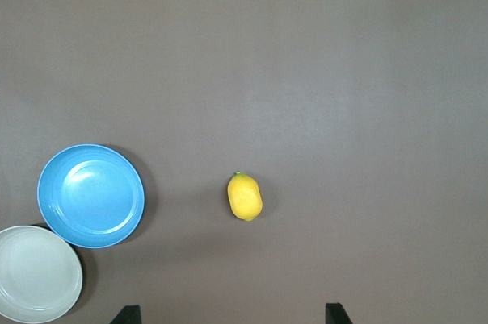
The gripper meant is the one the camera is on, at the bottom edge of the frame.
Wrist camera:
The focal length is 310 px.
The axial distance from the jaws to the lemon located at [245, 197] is 396 millimeters.
